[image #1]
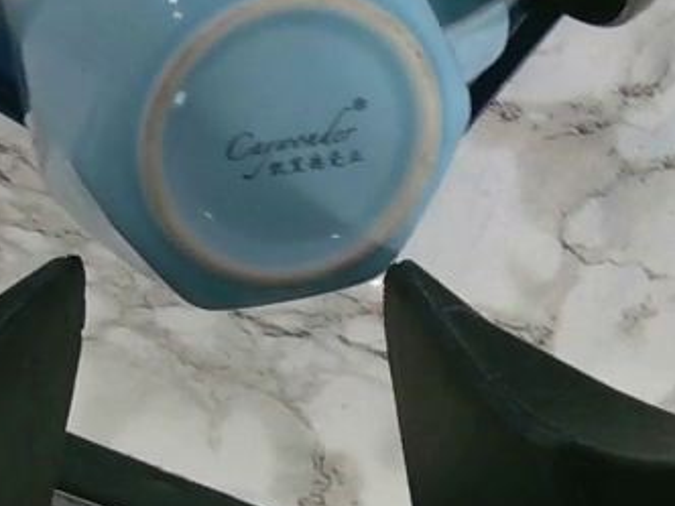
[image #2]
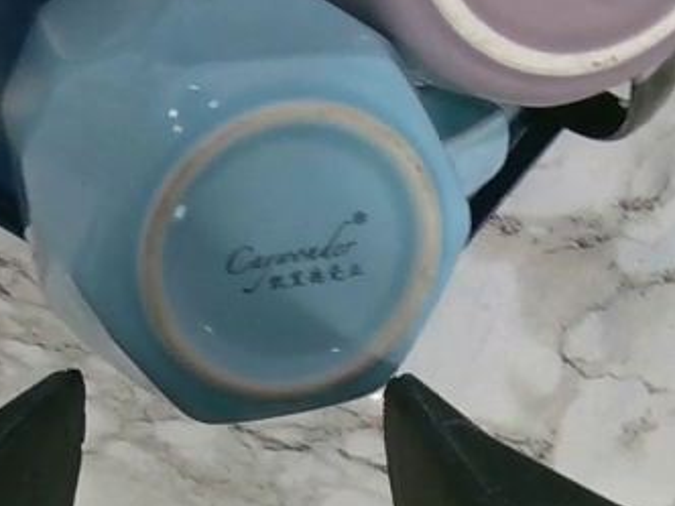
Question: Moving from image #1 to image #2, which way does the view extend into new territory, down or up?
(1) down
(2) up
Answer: 2

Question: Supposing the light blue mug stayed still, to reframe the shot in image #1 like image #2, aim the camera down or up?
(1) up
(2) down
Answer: 1

